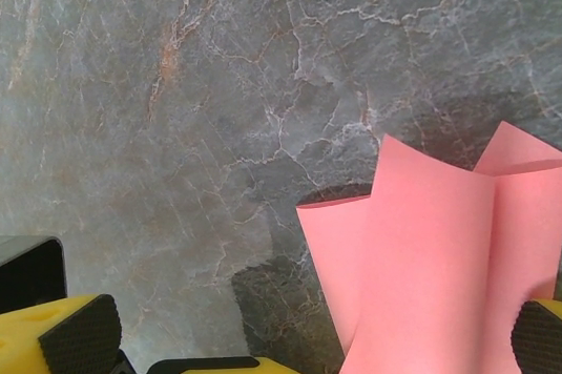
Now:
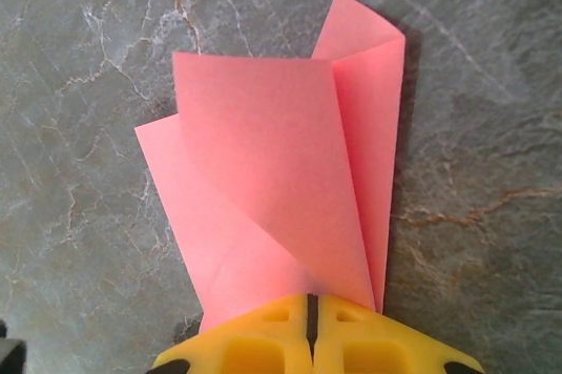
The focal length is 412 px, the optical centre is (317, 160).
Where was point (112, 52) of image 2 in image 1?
[289, 144]
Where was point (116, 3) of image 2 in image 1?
[299, 108]
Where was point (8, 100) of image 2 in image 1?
[173, 165]
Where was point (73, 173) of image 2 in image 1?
[228, 232]
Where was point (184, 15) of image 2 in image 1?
[368, 127]
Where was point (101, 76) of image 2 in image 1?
[274, 161]
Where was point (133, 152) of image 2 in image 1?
[296, 225]
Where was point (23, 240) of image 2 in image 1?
[164, 277]
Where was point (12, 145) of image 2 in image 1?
[168, 200]
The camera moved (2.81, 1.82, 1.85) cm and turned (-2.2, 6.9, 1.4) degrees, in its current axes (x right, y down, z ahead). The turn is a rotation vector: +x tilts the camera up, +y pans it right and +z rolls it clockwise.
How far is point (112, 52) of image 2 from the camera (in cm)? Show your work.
Same point in image 1: (289, 144)
Lens distortion: small
Corrected for the turn = (289, 144) rotated by (2.2, -6.9, -1.4) degrees = (238, 129)
Shift in x = 238 - 112 = 126 px
Pixels from centre = 238 - 317 = -79 px
Depth = (focal length · move right - pixels from centre · move ahead) / shift = (412 · 2.81 - (-79) · 1.85) / 126 = (1157.72 - (-146.15)) / 126 = 1303.87 / 126 = 10.3 cm
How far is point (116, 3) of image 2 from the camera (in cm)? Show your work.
Same point in image 1: (299, 108)
Lens distortion: small
Corrected for the turn = (299, 108) rotated by (2.2, -6.9, -1.4) degrees = (247, 92)
Shift in x = 247 - 116 = 131 px
Pixels from centre = 247 - 317 = -70 px
Depth = (focal length · move right - pixels from centre · move ahead) / shift = (412 · 2.81 - (-70) · 1.85) / 131 = (1157.72 - (-129.5)) / 131 = 1287.22 / 131 = 9.8 cm
